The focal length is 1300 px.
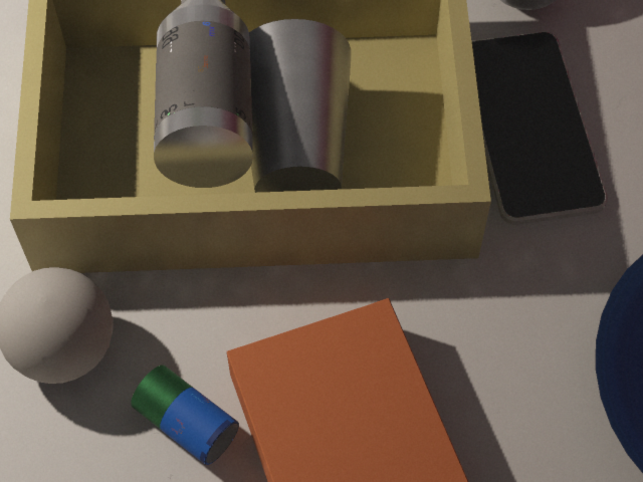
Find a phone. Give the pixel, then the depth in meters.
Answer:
[534, 131], 0.917 meters

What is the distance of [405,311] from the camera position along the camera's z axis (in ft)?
2.816

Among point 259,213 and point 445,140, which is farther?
point 445,140

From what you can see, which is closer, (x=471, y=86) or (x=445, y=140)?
(x=471, y=86)

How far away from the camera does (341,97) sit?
868 mm

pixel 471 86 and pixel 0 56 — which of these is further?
pixel 0 56

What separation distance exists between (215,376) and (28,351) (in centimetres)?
12.3

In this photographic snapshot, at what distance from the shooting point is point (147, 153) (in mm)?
915

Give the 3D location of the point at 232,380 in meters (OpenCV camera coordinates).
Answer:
(-0.057, 0.089, 0.828)

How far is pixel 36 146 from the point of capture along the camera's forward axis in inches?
32.90

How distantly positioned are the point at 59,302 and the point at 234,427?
0.430 feet

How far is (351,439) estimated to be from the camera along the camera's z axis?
774 mm

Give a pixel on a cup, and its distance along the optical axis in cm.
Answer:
(298, 105), 84.5 cm

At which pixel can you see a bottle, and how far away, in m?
(203, 95), 0.796 m

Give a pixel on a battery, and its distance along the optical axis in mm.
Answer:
[184,414], 789 mm

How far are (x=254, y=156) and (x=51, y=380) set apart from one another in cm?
19.4

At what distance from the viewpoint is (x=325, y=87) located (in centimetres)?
85.7

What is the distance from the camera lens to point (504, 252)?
88.0 cm

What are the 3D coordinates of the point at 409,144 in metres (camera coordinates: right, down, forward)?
(0.062, -0.068, 0.918)

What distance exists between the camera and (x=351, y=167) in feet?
2.983

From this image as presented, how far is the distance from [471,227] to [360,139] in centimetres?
12.4
